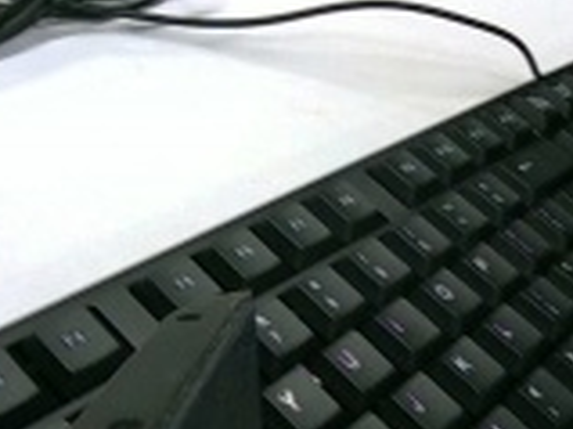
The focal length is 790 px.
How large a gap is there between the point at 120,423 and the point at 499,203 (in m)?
0.188

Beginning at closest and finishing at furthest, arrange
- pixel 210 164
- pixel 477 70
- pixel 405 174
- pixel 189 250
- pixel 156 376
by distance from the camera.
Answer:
pixel 156 376 → pixel 189 250 → pixel 405 174 → pixel 210 164 → pixel 477 70

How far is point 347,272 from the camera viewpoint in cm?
20.7

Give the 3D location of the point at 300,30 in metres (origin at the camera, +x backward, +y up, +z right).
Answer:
(-0.338, 0.076, 0.008)

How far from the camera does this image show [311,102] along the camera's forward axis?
0.990 ft

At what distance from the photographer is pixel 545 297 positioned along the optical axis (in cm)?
21.5

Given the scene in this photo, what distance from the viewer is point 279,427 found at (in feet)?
0.562

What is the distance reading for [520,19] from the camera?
15.29 inches

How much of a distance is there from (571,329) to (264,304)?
0.089 m

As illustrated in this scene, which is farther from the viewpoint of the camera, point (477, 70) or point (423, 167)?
point (477, 70)

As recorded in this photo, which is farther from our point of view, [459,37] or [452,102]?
[459,37]

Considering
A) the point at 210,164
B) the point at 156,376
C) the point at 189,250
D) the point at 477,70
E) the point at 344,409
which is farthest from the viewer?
the point at 477,70

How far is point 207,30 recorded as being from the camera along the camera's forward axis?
323 millimetres

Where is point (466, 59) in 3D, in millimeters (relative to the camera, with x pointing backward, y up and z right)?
(-350, 69, 81)

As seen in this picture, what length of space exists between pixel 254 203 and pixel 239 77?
0.069 m

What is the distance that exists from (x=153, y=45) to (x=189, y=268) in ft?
0.450

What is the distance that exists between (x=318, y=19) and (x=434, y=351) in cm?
19.3

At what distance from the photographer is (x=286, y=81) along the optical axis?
30.9 centimetres

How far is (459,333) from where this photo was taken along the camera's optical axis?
0.665 ft

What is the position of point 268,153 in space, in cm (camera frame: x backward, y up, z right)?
(-27.4, 2.0, -0.5)

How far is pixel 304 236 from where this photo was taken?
0.696ft

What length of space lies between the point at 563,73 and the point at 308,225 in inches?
6.39

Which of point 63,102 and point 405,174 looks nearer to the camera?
point 405,174
